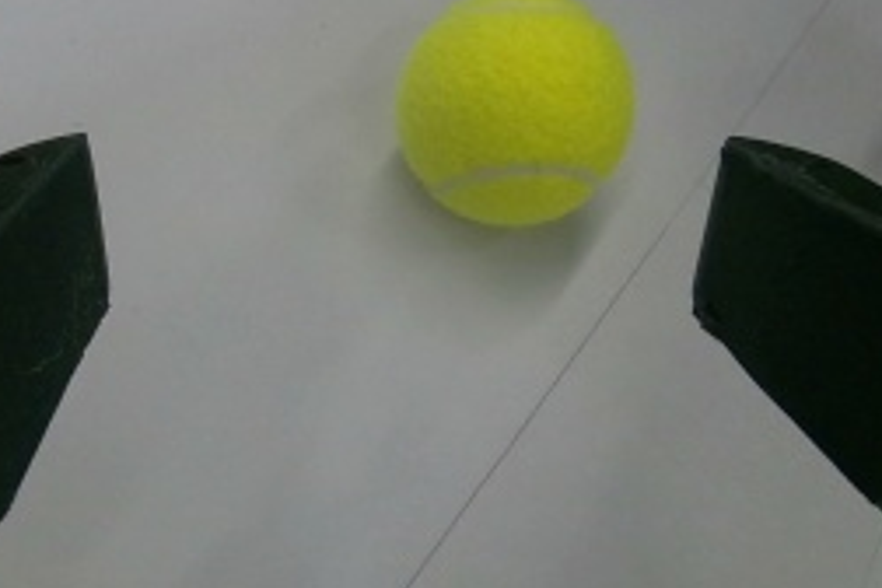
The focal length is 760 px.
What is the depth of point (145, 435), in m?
0.19
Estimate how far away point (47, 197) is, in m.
0.09
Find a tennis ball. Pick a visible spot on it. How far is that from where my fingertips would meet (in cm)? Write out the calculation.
Where the fingertips would meet: at (386, 212), depth ≈ 10.8 cm
Tennis ball: at (516, 85), depth ≈ 18.9 cm
Forward = object depth - fingertip depth = 18.9 - 10.8 = 8.1 cm
Right of the fingertips ≈ 3.6 cm
Down from the fingertips ≈ -3.5 cm
Total distance = √(forward² + right² + down²) = √(8.1² + 3.6² + (-3.5)²) = 9.5 cm
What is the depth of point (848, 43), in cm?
30.5
